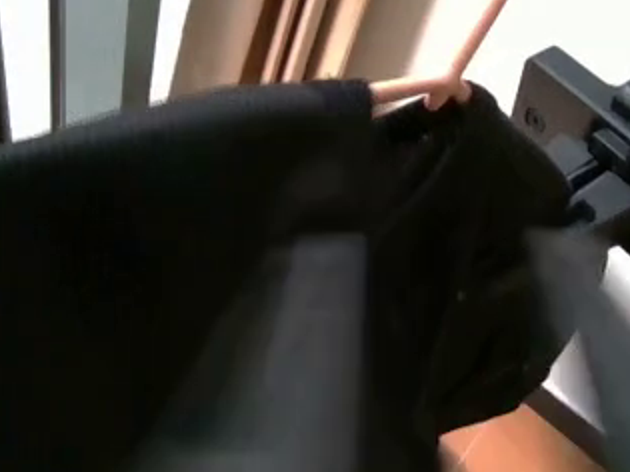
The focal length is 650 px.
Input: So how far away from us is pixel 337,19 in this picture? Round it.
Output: 109 cm
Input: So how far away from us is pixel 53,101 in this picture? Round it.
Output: 101 cm
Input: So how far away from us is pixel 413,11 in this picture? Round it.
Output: 116 cm
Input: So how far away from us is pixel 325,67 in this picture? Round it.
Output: 113 cm
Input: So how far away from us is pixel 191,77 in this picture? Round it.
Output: 109 cm
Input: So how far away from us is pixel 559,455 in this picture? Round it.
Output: 150 cm
